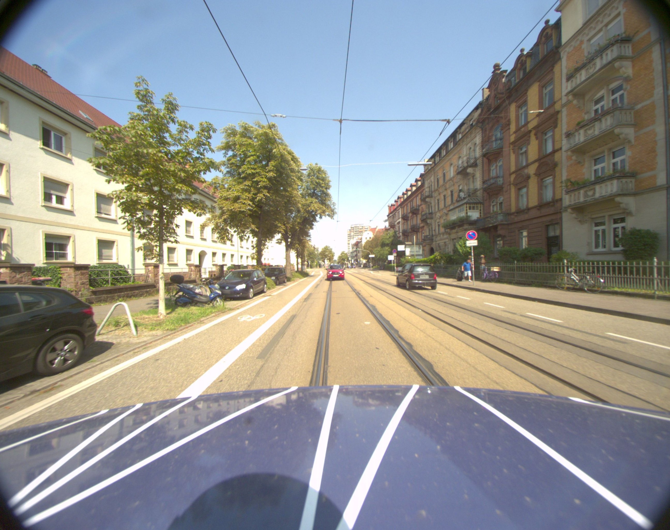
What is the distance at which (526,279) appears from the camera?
1379 centimetres

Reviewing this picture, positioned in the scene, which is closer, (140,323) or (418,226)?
(140,323)

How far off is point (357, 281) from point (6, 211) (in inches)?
771

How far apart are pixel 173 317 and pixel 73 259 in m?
11.7

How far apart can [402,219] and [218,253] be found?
4205 cm

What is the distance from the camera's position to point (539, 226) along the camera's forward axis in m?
19.2

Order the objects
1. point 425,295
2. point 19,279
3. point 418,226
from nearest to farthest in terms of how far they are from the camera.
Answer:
point 19,279 → point 425,295 → point 418,226

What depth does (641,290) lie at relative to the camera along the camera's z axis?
8.58 metres

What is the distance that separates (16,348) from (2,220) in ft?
45.1

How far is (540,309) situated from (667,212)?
11296mm

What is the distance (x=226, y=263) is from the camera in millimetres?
33420

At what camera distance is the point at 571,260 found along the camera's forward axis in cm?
1116

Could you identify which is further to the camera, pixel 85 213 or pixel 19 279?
pixel 85 213

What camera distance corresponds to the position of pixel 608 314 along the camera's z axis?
7.04 m

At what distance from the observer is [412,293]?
12.1m

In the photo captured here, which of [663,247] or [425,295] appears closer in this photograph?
[425,295]

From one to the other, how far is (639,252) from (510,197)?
38.4ft

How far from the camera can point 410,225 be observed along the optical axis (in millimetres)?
51320

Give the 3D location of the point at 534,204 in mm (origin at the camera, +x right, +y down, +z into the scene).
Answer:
(16576, -5281, 19663)

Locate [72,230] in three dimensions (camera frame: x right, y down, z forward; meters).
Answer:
(-15.39, -2.18, 13.72)

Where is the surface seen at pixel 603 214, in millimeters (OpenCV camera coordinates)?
(16585, -3273, 14612)

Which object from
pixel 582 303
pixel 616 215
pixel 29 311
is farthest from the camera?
pixel 616 215

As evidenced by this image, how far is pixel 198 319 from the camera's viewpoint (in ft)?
24.8
